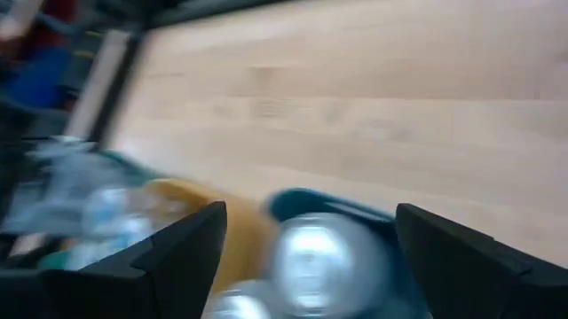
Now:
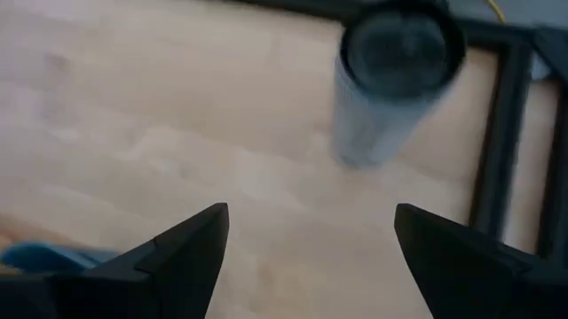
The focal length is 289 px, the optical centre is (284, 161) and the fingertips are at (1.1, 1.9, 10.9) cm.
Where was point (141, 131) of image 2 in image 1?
[348, 108]
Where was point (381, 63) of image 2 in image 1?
out of view
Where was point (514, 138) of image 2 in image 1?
out of view
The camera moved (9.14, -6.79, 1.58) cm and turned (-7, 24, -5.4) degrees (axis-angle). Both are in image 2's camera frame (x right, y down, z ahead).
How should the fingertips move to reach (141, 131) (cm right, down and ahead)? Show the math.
In image 1: (348, 108)
Lens distortion: small
With the camera's turn undone = (348, 108) rotated by (7, -24, 5.4) degrees = (232, 71)
Disparity in x = 232 − 141 = 91 px
Pixels from centre = 232 − 284 = -52 px
Depth = (focal length × move right − pixels from centre × move ahead) ÷ disparity = (289 × 9.14 − (-52) × 1.58) ÷ 91 = (2641.46 − (-82.16)) ÷ 91 = 2723.62 ÷ 91 = 29.9 cm
Right of the camera = (x − centre x) × depth ÷ focal length = (141 − 284) × 29.9 ÷ 289 = -14.8 cm
Down from the camera = (y − centre y) × depth ÷ focal length = (131 − 161) × 29.9 ÷ 289 = -3.1 cm
From the fingertips = (right, down, depth) − fingertips = (-14.8, -3.1, 29.9) − (1.1, 1.9, 10.9) = (-15.9, -5.0, 19.0) cm
Would closing now pinch that exact spot? no
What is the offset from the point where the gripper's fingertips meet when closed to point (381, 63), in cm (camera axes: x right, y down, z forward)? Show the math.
In image 1: out of view, so can't triangulate
Depth by eye ≈ 13.1 cm
Right of the camera = (x − centre x) × depth ÷ focal length = (381 − 284) × 13.1 ÷ 289 = 4.4 cm
Down from the camera = (y − centre y) × depth ÷ focal length = (63 − 161) × 13.1 ÷ 289 = -4.4 cm
From the fingertips = (right, down, depth) − fingertips = (4.4, -4.4, 13.1) − (1.1, 1.9, 10.9) = (3.3, -6.3, 2.2) cm
Would closing now pinch that exact spot? no
